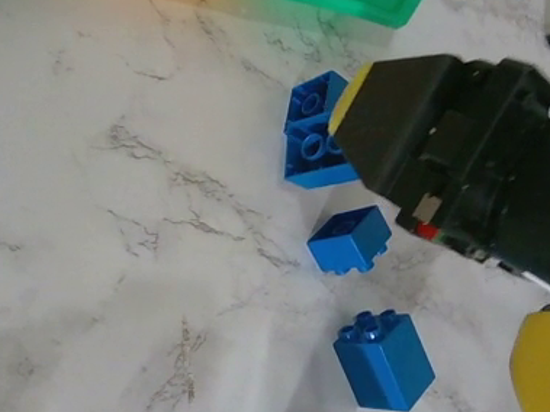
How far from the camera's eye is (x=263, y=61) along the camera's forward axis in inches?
12.67

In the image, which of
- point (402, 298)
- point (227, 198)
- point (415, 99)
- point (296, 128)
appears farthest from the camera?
point (402, 298)

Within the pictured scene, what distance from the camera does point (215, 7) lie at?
0.304 metres

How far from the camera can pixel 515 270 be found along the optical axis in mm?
212

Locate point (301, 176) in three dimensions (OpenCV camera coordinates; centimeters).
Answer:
(1.3, -1.6, 29.8)

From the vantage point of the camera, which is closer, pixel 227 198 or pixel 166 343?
pixel 166 343

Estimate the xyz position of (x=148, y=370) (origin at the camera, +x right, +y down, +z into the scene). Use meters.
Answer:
(-0.053, 0.069, 0.239)

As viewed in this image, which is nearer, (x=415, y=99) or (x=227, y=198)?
(x=415, y=99)

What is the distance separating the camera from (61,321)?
217 mm

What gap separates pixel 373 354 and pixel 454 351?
0.118 m

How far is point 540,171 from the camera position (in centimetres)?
19.1

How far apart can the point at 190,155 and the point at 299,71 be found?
105mm

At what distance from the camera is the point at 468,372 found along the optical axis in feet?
1.311

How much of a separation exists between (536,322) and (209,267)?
0.189m

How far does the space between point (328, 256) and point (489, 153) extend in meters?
0.136

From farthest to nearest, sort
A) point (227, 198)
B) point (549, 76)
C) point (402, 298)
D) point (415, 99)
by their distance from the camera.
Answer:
1. point (549, 76)
2. point (402, 298)
3. point (227, 198)
4. point (415, 99)

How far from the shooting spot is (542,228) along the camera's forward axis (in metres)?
0.188

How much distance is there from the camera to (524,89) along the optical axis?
18.7 cm

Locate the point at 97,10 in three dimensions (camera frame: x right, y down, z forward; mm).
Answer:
(-82, -91, 252)

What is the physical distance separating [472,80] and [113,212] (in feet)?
0.499

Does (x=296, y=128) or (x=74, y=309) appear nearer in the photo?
(x=74, y=309)

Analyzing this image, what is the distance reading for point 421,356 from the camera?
1.034 ft

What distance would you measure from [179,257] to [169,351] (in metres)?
0.041
